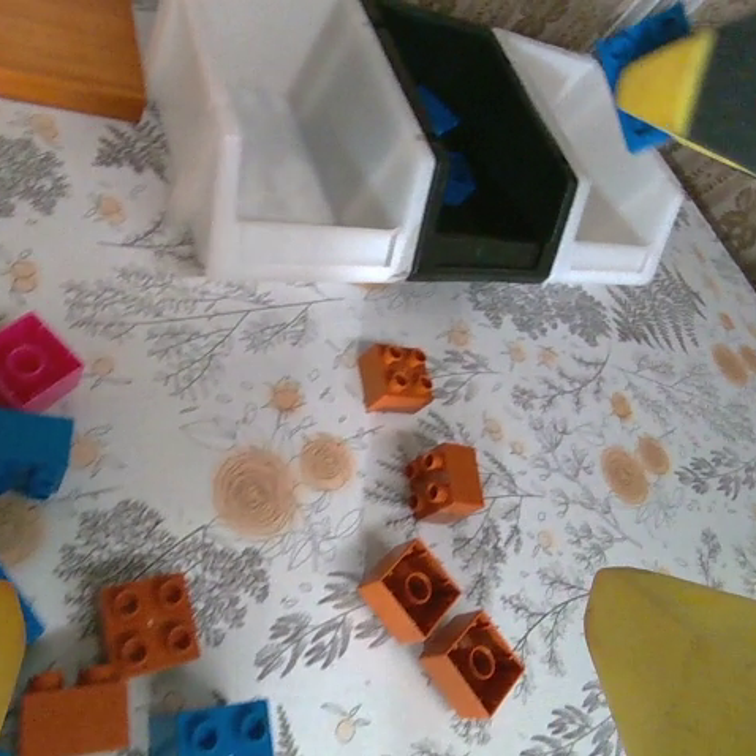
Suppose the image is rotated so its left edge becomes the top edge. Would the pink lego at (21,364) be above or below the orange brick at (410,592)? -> Above
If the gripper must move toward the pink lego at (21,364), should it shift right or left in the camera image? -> Left
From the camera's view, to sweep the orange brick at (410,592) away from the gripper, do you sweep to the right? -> Yes
